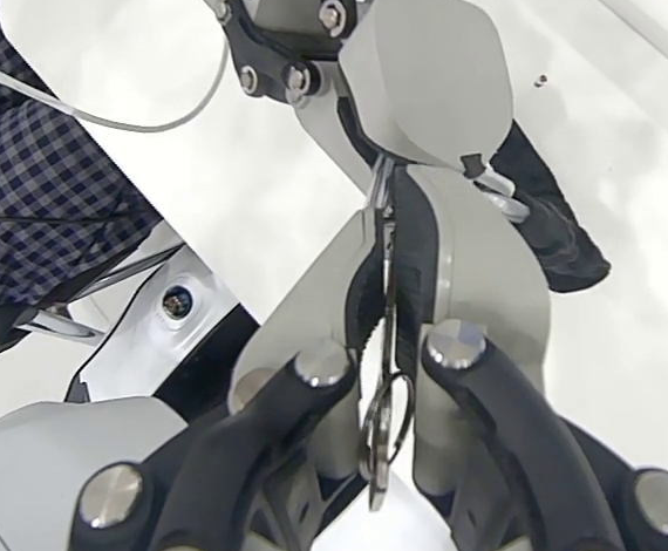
point column 90, row 162 z-depth: 24.6 inches
point column 411, row 172 z-depth: 4.6 inches
point column 591, row 209 z-depth: 14.2 inches
point column 113, row 40 z-depth: 19.7 inches
point column 226, row 333 z-depth: 32.4 inches
